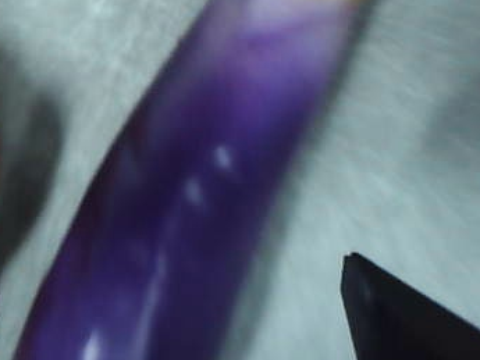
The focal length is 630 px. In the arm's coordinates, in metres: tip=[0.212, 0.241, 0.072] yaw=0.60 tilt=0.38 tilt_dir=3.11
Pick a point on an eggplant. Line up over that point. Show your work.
Eggplant: pixel (180, 198)
Spot straight below the gripper: (179, 270)
Offset right in the picture ~ -0.001 m
Offset up in the picture ~ 0.014 m
Picture right, in the arm's axes = (cos(yaw), sin(yaw)) = (cos(0.60), sin(0.60)) = (0.825, 0.565)
Picture up, in the arm's axes = (-sin(yaw), cos(yaw)) = (-0.565, 0.825)
Move = offset right * picture right + offset up * picture up = -0.001 * (0.825, 0.565) + 0.014 * (-0.565, 0.825) = (-0.009, 0.011) m
Goal = tip + move = (0.212, 0.241) + (-0.009, 0.011) = (0.203, 0.252) m
Distance to move = sqrt((-0.009)**2 + 0.011**2) = 0.014 m
Lined up already (within 0.02 m)? 0.014 < 0.02, so yes
